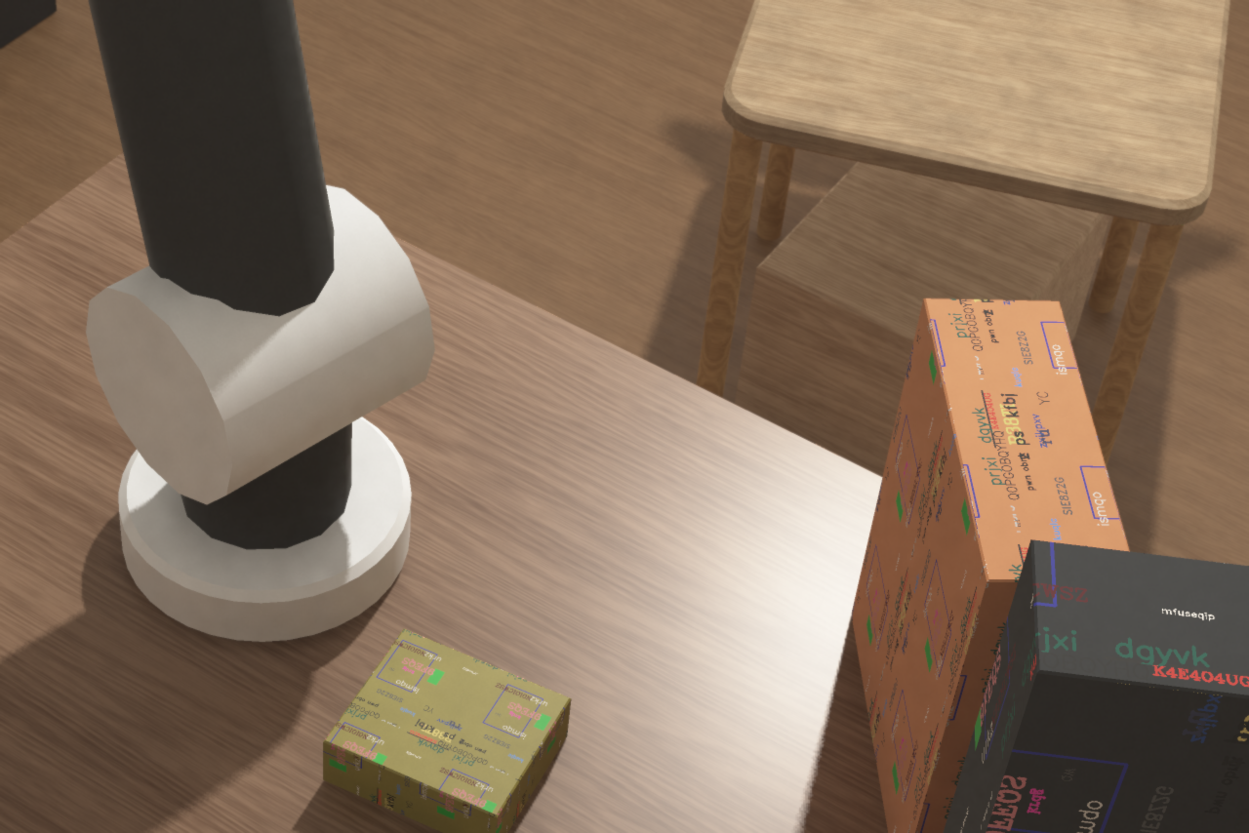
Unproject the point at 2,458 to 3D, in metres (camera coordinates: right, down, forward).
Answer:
(-0.303, 0.021, 1.178)

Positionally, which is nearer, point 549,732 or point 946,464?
point 946,464

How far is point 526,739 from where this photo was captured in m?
1.047

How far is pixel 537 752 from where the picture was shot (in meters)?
1.043

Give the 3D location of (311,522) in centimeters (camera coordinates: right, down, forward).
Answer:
(-14.3, 4.8, 110.3)

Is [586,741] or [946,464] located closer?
[946,464]

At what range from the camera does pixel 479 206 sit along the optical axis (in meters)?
2.732

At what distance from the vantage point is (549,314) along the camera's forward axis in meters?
1.285

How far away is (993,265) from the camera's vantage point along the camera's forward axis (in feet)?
7.941

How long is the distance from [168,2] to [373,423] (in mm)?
333

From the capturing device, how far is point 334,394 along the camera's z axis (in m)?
1.038

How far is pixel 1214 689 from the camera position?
0.731 m

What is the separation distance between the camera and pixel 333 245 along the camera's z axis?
103.8cm

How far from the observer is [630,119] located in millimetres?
2868

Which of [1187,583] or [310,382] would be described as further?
[310,382]

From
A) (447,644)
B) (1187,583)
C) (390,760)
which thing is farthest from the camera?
(447,644)

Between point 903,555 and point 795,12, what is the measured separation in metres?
1.291

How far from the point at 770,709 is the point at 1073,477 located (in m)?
0.227

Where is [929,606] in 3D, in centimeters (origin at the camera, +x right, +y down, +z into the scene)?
(12.5, 7.8, 99.0)

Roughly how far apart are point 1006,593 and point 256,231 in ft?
1.109

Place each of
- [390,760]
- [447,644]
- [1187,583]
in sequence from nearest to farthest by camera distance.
[1187,583] < [390,760] < [447,644]

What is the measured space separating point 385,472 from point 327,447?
0.070 meters

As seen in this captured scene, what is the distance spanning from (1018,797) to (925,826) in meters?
0.238
